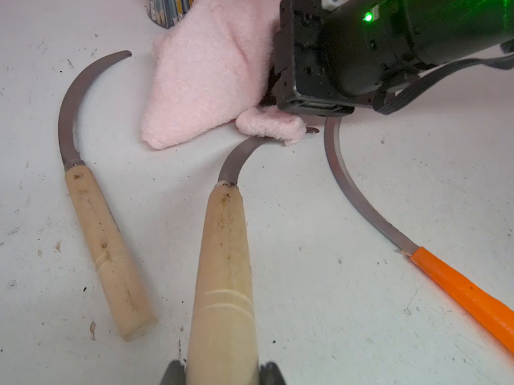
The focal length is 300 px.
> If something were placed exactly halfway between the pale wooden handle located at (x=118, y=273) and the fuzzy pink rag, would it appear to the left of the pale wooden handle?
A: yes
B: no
B
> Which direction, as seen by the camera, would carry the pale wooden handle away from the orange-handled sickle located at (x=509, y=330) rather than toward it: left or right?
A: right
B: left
B
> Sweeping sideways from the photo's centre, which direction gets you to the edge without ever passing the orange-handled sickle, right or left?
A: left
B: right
A
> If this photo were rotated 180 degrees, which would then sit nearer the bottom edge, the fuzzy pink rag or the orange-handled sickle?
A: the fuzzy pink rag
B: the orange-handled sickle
A
